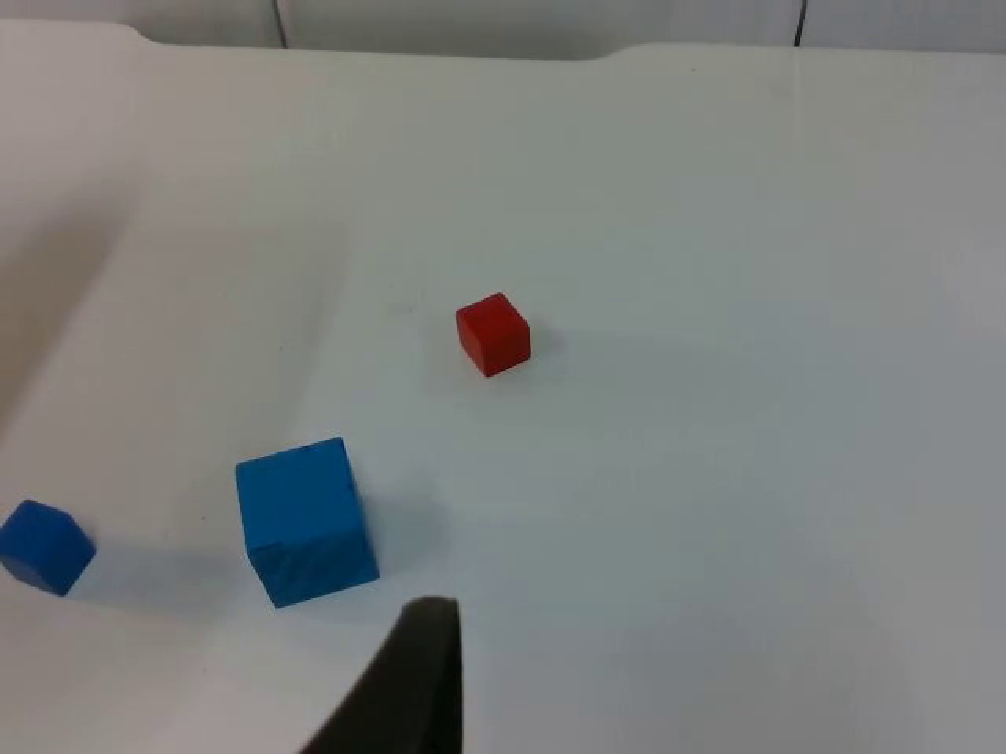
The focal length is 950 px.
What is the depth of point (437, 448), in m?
0.487
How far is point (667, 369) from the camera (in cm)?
51.3
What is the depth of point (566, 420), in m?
0.494
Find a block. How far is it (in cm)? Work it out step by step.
Location: (308, 550)
Edges: (283, 451), (321, 594)
Apparent size = √((321 − 283)² + (594 − 451)²) = 148 px
Actual size ≈ 6.7 cm
Distance = focal length × actual size ÷ apparent size = 950 × 6.7 ÷ 148 = 43.0 cm
